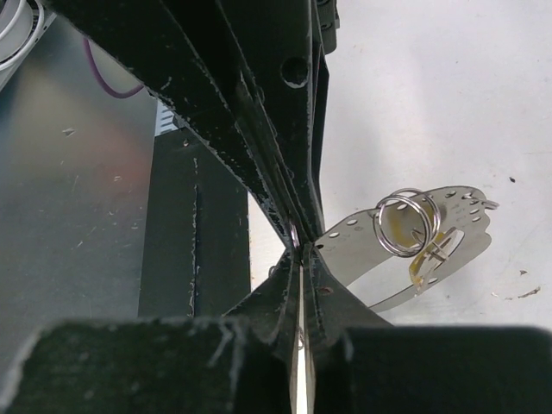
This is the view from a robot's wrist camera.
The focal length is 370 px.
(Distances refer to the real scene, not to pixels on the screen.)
Distance between the spot at (303, 266) and the spot at (139, 316) please
A rough figure will do. -> Approximately 32 cm.
The spot at (189, 139) is how far from the camera? A rough figure will do. -> I'd estimate 46 cm.
Who's farther from the camera here, the spot at (492, 90) or the spot at (139, 316)? -> The spot at (139, 316) is the farther one.
